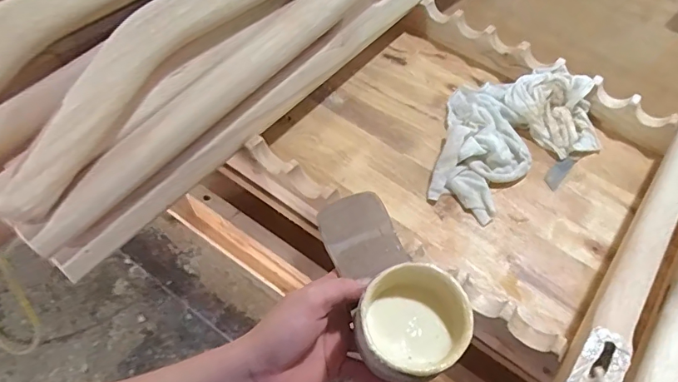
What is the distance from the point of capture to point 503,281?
1.505 feet

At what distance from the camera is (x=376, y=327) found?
339mm

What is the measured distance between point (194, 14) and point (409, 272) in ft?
1.002

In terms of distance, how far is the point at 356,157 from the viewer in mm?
545

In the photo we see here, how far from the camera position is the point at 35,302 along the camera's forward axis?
141.8 cm

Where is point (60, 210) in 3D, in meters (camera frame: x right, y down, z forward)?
(-0.208, 0.015, 0.377)

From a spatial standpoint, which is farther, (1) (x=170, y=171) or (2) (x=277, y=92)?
(2) (x=277, y=92)

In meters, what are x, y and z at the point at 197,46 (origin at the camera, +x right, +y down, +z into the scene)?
(-0.135, -0.140, 0.471)

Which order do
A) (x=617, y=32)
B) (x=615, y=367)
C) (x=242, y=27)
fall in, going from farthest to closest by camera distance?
1. (x=617, y=32)
2. (x=242, y=27)
3. (x=615, y=367)

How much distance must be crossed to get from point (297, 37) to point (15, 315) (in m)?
1.329

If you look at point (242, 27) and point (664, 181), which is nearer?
point (664, 181)

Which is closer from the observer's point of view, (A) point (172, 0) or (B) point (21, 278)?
(A) point (172, 0)

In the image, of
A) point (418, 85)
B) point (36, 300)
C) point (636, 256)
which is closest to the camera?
point (636, 256)

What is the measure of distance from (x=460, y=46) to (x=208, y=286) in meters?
0.481

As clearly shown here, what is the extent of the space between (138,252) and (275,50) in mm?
381

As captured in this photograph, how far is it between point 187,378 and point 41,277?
1.316 m

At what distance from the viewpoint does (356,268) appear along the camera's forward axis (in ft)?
1.309

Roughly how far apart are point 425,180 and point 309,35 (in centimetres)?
20.3

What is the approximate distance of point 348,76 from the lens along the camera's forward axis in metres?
0.621

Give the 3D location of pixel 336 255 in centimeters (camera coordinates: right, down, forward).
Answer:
(-0.1, 5.4, 39.3)

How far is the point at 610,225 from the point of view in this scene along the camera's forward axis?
1.603ft

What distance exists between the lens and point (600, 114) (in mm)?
561

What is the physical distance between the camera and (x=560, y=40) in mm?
707
